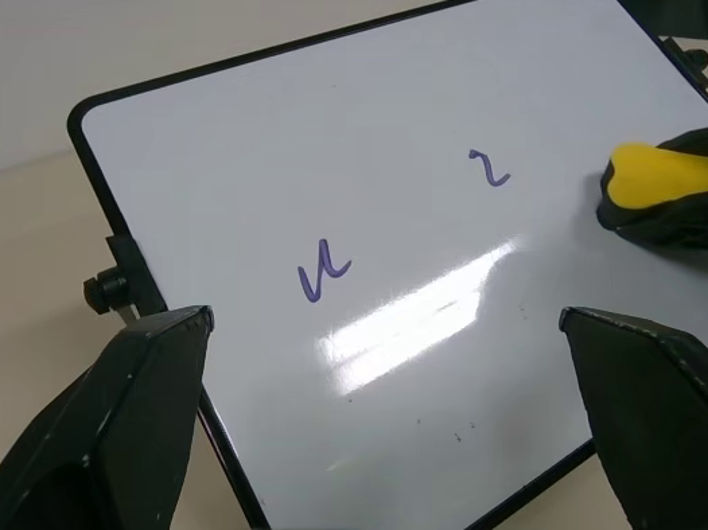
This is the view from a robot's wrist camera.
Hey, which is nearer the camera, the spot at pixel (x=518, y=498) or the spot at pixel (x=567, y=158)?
The spot at pixel (x=518, y=498)
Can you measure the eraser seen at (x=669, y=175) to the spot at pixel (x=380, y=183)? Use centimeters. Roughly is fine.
About 11 centimeters
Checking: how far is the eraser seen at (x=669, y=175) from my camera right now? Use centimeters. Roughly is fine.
About 20 centimeters
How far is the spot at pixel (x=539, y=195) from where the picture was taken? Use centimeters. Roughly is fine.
About 21 centimeters
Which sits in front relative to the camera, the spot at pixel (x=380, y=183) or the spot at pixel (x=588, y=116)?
The spot at pixel (x=380, y=183)
